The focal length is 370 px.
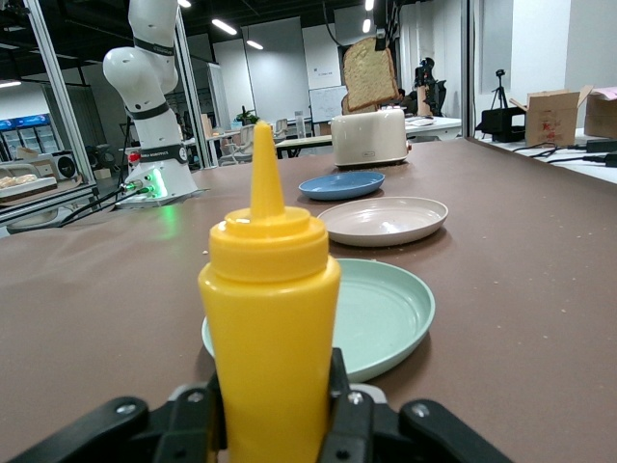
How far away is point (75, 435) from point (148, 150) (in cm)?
104.0

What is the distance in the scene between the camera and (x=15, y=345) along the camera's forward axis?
0.370m

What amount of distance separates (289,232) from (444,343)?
23.7 centimetres

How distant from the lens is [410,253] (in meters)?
0.473

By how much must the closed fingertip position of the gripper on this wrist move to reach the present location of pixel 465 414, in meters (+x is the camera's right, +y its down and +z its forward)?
(0.104, 0.050, 0.060)

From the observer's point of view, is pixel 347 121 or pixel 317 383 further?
pixel 347 121

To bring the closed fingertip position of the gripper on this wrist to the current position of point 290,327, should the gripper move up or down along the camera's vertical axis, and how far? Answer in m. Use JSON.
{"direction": "up", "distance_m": 0.034}

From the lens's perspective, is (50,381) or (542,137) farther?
(542,137)

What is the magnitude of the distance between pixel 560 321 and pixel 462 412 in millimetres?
138

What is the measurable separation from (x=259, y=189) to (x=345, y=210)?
53.1 centimetres

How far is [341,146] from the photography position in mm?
1183

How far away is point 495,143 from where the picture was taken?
4.543 ft

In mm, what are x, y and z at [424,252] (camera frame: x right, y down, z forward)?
(143, 24, 468)

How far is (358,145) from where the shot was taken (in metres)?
1.159

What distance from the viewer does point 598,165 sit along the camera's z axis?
829 mm

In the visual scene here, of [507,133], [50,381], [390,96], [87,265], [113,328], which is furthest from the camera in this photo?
[507,133]

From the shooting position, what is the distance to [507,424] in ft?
0.697

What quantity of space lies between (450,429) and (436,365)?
0.598 feet

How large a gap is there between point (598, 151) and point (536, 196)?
51.3 cm

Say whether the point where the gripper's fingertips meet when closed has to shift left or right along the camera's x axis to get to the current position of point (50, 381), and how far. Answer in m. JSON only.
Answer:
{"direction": "left", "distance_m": 0.206}

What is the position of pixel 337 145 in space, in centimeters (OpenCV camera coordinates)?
(8.6, -28.1, 119.6)

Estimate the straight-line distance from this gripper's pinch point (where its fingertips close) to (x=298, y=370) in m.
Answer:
0.061

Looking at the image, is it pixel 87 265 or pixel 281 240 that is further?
pixel 87 265

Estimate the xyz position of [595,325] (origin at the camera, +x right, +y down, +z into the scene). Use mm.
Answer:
(222, 72, 289)

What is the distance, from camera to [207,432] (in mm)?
98

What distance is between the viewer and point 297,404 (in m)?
0.111

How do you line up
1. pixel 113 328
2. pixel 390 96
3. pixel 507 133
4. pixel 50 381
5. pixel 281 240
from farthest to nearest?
1. pixel 507 133
2. pixel 390 96
3. pixel 113 328
4. pixel 50 381
5. pixel 281 240
